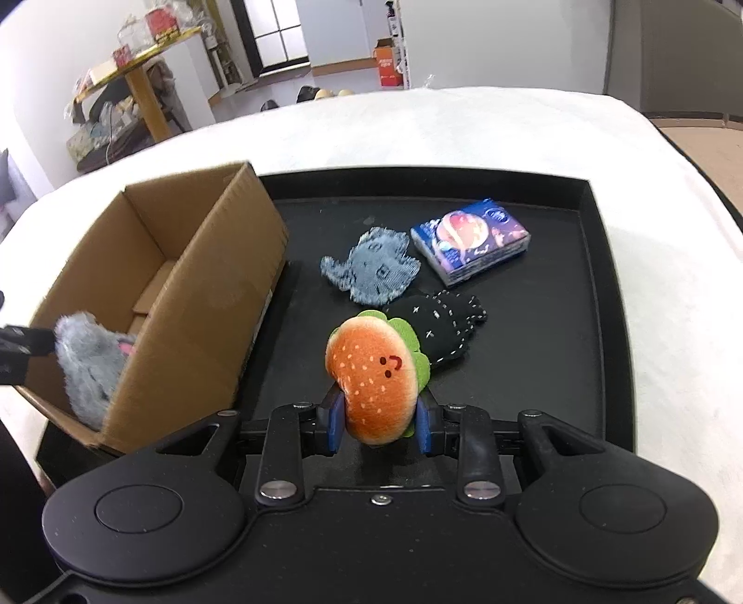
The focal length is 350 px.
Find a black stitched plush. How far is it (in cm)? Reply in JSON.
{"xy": [441, 332], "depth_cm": 20.2}
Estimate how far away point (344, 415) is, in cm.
11.7
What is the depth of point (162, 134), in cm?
95.3
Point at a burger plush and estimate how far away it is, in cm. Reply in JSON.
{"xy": [372, 379], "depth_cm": 11.9}
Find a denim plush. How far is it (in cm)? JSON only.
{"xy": [372, 270], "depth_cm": 23.3}
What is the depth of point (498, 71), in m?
1.16
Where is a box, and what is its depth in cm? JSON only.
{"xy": [205, 260], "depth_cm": 16.9}
